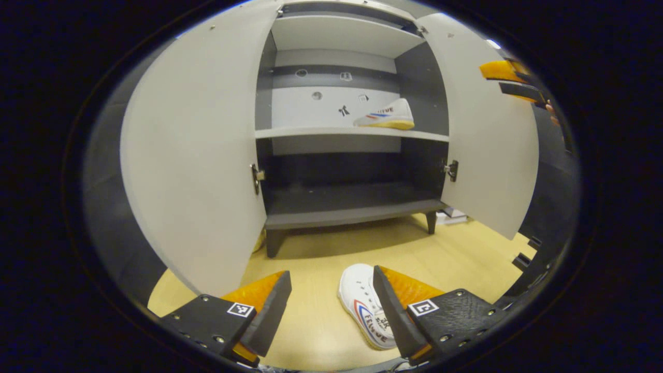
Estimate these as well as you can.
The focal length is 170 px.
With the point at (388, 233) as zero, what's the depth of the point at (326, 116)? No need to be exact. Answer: 12cm
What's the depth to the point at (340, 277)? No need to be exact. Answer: 25cm
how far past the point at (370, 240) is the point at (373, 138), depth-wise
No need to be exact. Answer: 18cm
